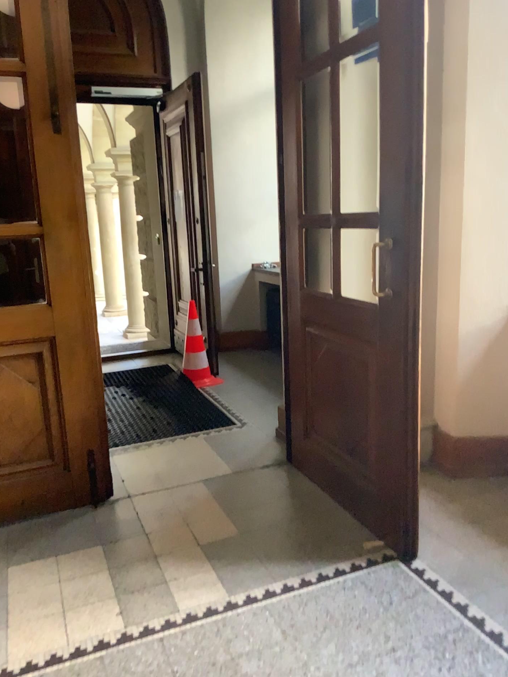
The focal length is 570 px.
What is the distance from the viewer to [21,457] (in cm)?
281

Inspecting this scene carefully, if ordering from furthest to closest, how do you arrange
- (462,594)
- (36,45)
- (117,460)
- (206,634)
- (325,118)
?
1. (117,460)
2. (325,118)
3. (36,45)
4. (462,594)
5. (206,634)

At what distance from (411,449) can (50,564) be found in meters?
1.62

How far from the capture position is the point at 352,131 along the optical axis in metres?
2.91

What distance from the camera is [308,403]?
3.14 meters

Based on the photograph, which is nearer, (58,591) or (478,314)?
(58,591)

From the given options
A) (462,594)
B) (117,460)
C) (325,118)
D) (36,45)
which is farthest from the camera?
(117,460)

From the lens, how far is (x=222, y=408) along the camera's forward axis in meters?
4.41

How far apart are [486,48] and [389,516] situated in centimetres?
226

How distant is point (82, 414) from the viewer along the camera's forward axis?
2.90 m

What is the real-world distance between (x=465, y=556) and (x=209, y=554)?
1087 mm

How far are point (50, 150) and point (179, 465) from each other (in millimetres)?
1893

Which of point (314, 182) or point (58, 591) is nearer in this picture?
point (58, 591)

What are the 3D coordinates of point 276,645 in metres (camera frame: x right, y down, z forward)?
(0.08, 1.05, 1.96)

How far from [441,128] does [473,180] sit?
0.33m

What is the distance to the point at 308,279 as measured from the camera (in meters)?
3.05

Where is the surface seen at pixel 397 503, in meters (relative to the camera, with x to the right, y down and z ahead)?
(0.62, 0.71, 2.47)

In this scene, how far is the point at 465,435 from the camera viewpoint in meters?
3.17

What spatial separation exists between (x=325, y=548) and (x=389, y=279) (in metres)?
1.19

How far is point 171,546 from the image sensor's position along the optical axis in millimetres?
2573

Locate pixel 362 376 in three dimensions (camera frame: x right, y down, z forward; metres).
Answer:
(0.49, 0.17, 2.57)

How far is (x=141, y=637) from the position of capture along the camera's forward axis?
6.65 feet
